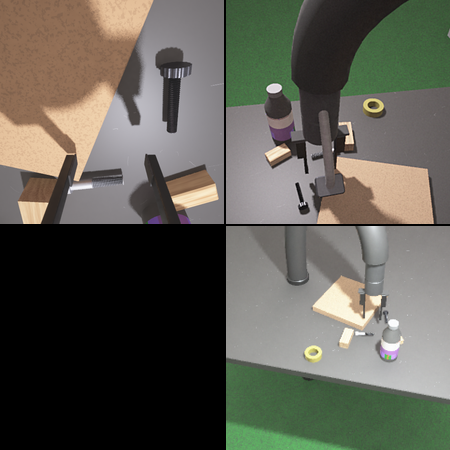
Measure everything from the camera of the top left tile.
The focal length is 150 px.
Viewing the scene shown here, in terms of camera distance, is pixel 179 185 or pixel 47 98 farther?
pixel 179 185

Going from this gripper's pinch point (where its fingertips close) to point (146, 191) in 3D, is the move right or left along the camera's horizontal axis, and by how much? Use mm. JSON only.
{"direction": "right", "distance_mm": 41}

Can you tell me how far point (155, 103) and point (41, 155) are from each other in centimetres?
9.8

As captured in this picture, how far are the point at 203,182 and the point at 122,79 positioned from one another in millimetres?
131

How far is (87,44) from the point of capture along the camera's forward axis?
0.080 meters

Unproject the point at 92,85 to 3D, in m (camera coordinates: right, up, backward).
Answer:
(-0.012, 0.016, -0.091)

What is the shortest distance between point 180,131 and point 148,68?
0.218 feet

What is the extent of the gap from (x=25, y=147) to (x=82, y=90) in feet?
0.208

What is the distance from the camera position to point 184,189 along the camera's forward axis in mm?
152

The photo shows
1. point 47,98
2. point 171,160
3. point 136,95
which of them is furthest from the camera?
point 171,160

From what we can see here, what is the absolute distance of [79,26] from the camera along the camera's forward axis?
0.076m

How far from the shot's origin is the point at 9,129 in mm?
104

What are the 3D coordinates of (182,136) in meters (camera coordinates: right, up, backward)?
(0.064, -0.023, -0.139)

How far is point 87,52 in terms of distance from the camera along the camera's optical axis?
8.2cm

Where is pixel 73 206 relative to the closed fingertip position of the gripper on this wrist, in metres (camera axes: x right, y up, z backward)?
(-0.046, -0.083, -0.076)

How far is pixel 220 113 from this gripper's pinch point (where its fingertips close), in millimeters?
100

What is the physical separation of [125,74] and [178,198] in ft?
0.438

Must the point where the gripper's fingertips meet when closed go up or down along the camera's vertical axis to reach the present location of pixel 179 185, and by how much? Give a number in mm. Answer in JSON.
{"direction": "down", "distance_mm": 43}

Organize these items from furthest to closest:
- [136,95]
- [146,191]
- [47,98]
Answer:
[146,191] > [136,95] > [47,98]

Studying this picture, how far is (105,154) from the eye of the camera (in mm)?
147

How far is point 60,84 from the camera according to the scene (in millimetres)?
90

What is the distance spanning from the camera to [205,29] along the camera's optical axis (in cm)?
9.8

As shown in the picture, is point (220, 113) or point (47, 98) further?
point (220, 113)

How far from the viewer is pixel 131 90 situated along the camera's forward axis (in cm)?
11.7

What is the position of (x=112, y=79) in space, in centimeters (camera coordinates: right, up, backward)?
(0.0, 1.9, -8.9)

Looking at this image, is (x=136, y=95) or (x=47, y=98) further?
(x=136, y=95)

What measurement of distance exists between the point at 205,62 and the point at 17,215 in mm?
261
